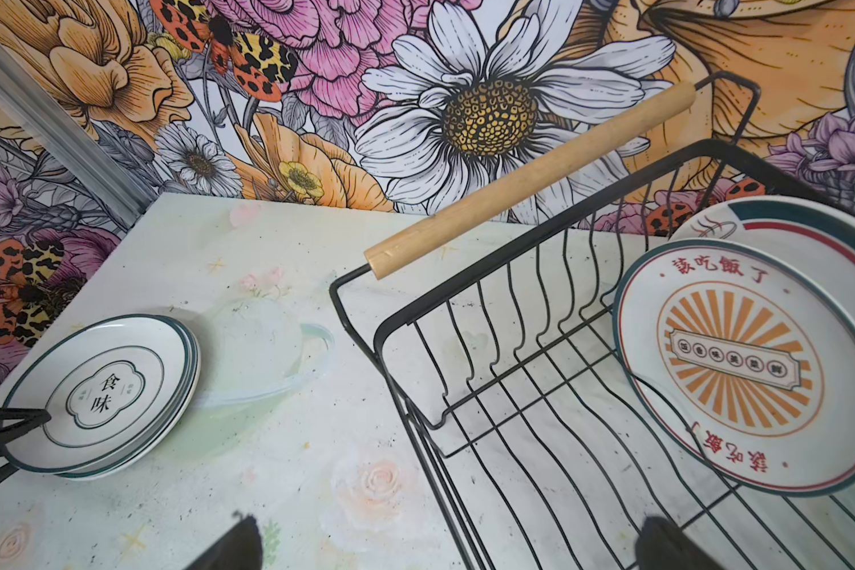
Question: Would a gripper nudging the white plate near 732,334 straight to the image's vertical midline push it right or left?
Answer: left

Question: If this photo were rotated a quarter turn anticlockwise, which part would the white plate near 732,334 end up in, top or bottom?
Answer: top

